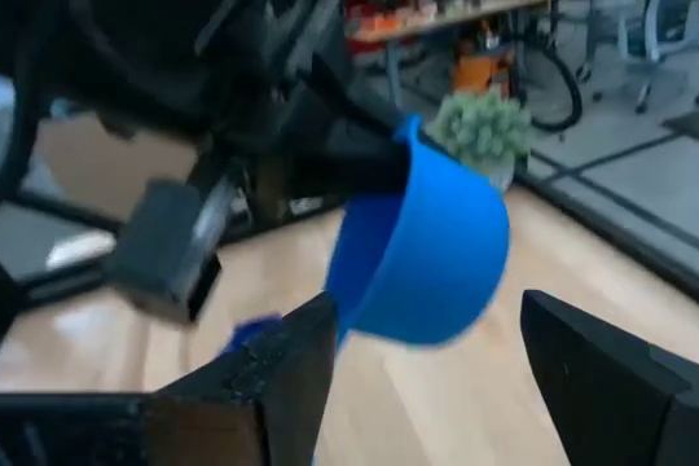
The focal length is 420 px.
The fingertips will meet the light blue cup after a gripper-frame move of 0.001 metres to the left, 0.000 metres up and 0.030 metres forward.
